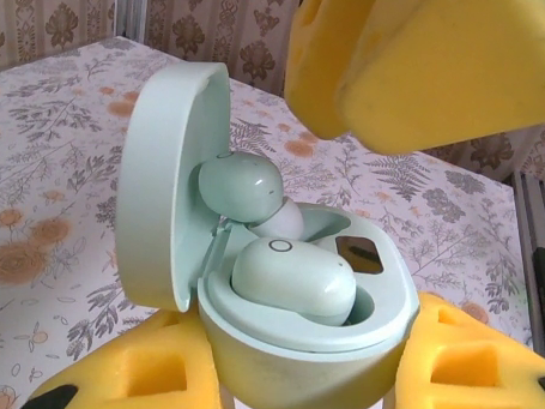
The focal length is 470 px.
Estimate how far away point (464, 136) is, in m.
0.078
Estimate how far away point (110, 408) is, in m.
0.063
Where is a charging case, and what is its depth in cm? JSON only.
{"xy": [297, 368], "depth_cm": 7.3}
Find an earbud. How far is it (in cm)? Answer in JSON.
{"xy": [278, 272], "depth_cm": 8.1}
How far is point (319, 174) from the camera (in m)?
0.598
